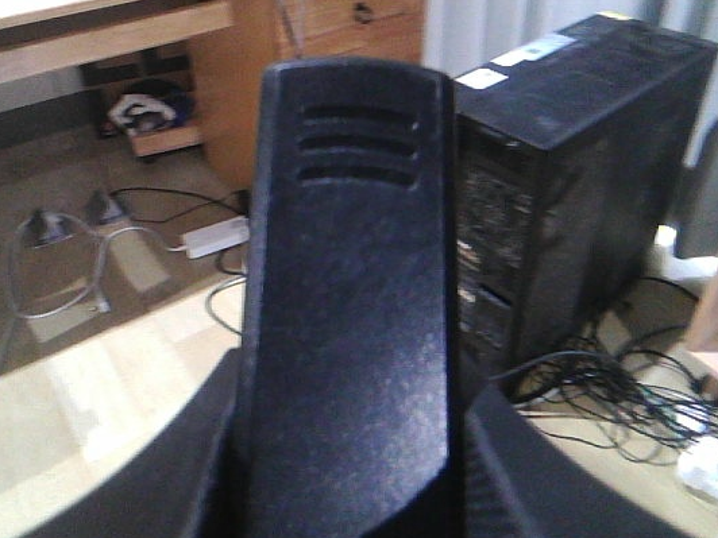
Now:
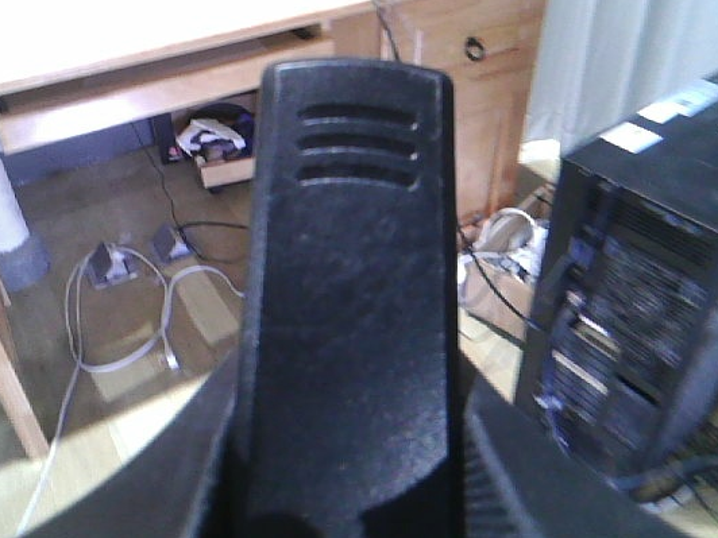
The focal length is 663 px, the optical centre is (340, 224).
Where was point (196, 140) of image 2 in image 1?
[128, 113]
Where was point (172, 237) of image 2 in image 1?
[106, 203]
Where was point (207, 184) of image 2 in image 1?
[139, 153]
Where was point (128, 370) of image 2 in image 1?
[63, 316]
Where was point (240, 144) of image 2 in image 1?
[171, 116]
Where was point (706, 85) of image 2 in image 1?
[555, 37]
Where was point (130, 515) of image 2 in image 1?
on the gripper
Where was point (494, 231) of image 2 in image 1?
hidden
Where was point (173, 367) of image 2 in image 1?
[105, 312]
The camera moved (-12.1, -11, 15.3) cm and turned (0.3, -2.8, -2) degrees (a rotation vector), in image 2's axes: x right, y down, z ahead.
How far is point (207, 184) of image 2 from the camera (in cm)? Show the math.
Same point in image 1: (139, 153)
Lens distortion: small
Corrected for the turn = (139, 153) rotated by (-0.3, 2.8, 2) degrees = (176, 151)
Disparity in y = 151 - 184 = -33 px
Pixels from centre = 151 - 224 = -73 px
Depth = (focal length * move down - pixels from centre * move ahead) / disparity = (663 * (-11) - (-73) * 15.3) / (-33) = (-7293 - (-1116.9)) / (-33) = -6176.1 / (-33) = 187.2 cm
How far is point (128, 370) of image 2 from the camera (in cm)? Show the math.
Same point in image 1: (63, 316)
Lens distortion: small
Corrected for the turn = (63, 316) rotated by (-0.3, 2.8, 2) degrees = (97, 309)
Disparity in y = 309 - 370 = -61 px
Pixels from centre = 309 - 224 = 85 px
Depth = (focal length * move down - pixels from centre * move ahead) / disparity = (663 * (-11) - 85 * 15.3) / (-61) = (-7293 - 1300.5) / (-61) = -8593.5 / (-61) = 140.9 cm
